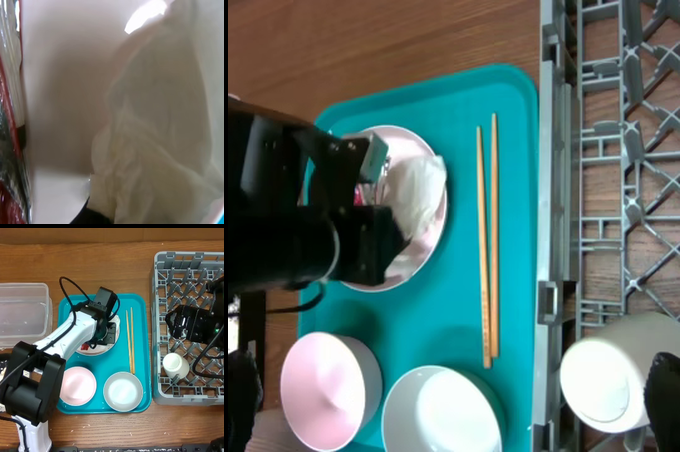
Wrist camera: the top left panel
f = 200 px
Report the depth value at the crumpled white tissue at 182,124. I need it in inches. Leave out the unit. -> 3.9
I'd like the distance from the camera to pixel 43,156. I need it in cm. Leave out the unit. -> 11.2
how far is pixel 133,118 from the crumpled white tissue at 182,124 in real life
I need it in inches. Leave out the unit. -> 1.0
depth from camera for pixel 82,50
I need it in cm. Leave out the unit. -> 9.8
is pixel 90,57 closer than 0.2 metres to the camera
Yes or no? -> yes
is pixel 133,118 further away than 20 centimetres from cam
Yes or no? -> no
